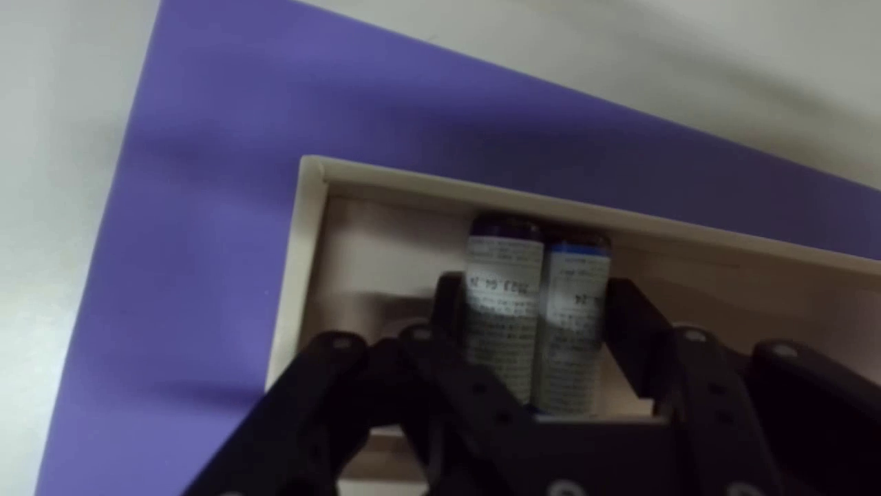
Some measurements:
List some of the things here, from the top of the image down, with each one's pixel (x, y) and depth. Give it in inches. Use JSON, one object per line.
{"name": "shallow wooden box", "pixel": [369, 246], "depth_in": 6.3}
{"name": "purple mat", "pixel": [170, 344], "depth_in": 6.0}

